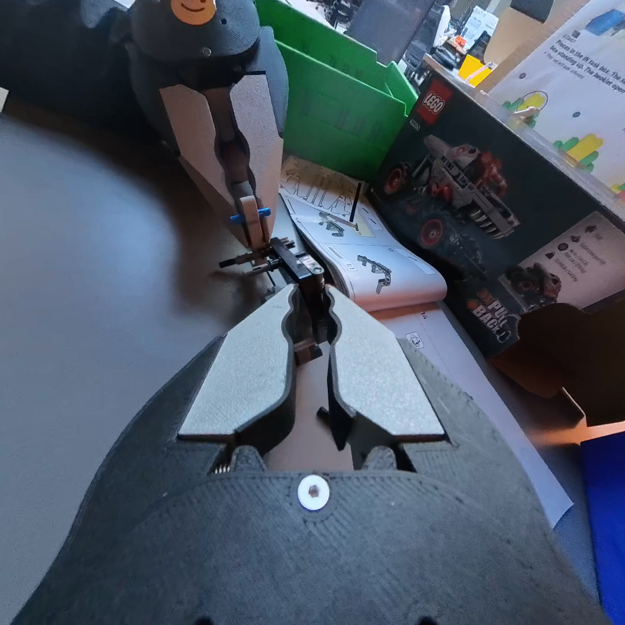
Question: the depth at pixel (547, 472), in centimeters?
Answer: 21.6

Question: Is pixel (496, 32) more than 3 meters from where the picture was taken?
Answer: nope

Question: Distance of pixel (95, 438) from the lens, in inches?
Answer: 5.2

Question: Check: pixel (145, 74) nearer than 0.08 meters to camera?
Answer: nope

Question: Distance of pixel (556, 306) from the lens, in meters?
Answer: 0.213

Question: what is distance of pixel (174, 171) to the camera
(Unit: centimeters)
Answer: 25.9

